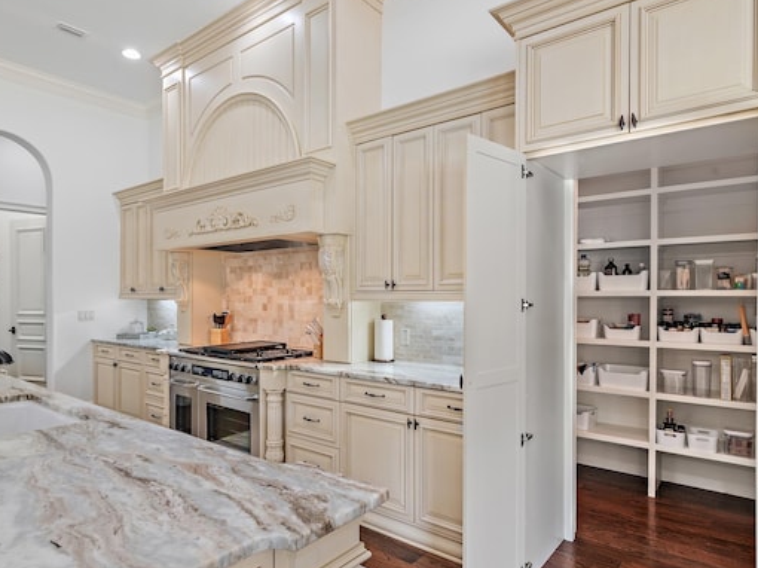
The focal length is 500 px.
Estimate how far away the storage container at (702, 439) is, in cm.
337.5
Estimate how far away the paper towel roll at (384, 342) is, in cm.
344.9
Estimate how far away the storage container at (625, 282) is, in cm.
369.7
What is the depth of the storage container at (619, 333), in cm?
371.7
